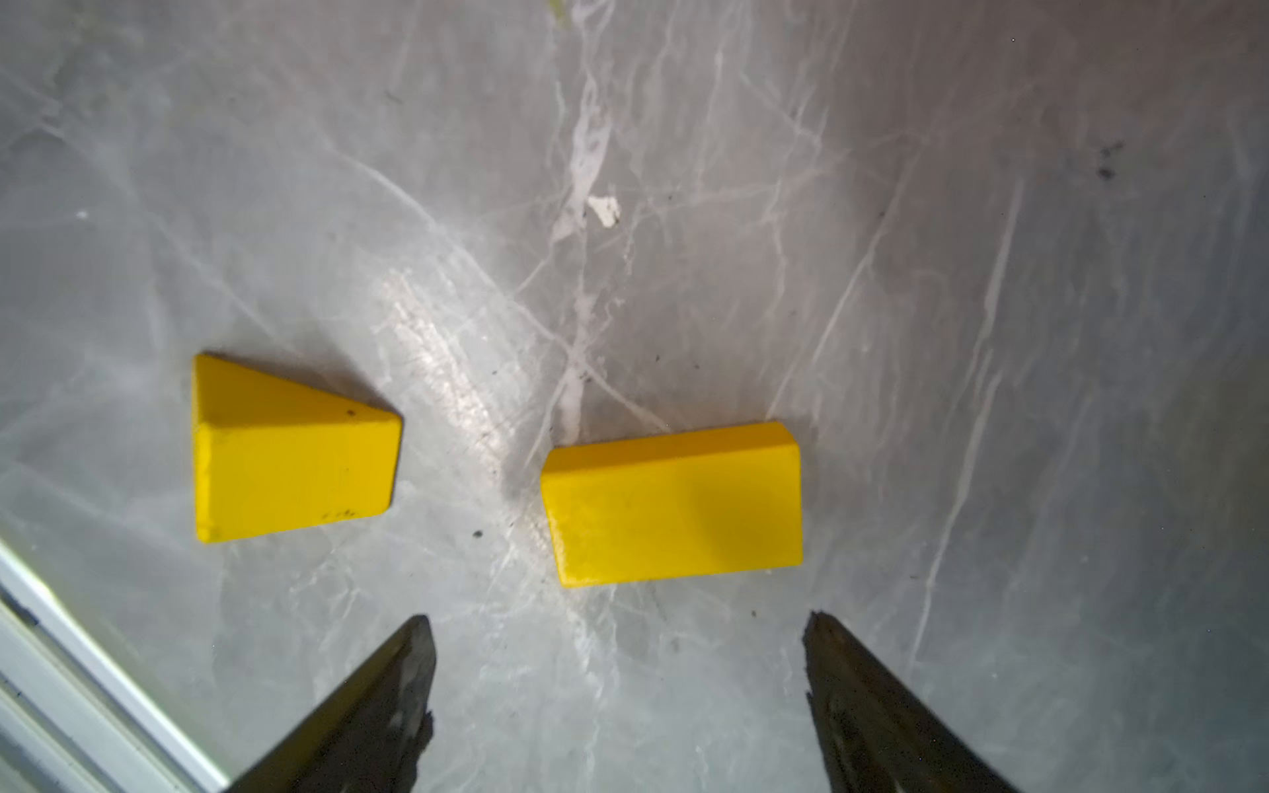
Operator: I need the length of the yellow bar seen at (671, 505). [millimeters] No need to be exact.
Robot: 60 millimeters.
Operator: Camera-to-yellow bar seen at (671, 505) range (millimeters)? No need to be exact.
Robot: 106 millimeters.
